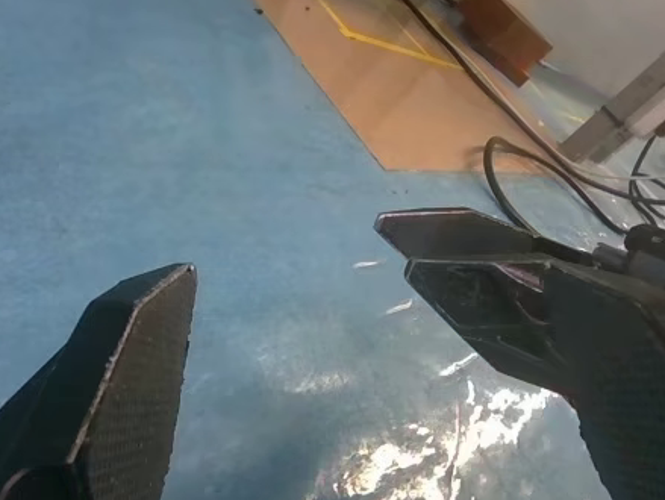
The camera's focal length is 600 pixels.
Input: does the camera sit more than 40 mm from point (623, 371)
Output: Yes.
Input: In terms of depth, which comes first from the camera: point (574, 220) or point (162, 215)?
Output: Point (162, 215).
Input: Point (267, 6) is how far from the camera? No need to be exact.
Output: About 467 mm.
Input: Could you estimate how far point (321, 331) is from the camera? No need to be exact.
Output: About 234 mm.
